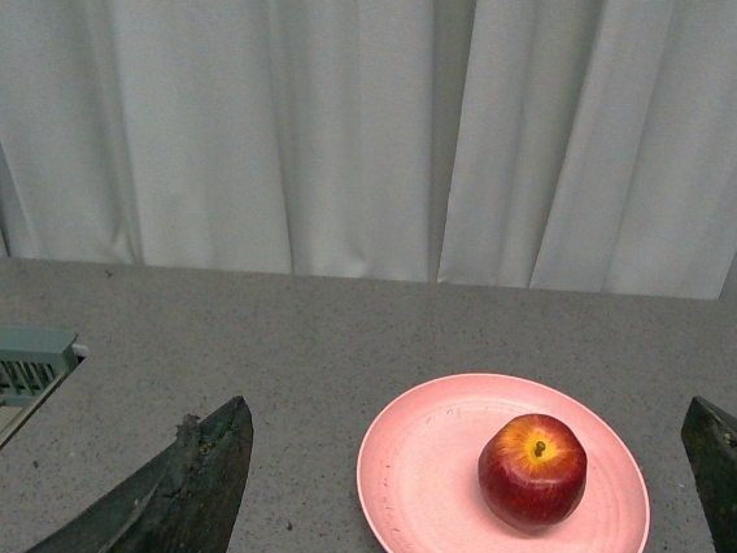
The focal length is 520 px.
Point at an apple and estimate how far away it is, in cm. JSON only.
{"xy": [535, 461], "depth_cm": 36.2}
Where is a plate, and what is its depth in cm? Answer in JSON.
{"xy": [428, 516], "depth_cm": 39.8}
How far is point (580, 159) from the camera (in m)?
0.589
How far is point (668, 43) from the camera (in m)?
0.542
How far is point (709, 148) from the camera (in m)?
0.597
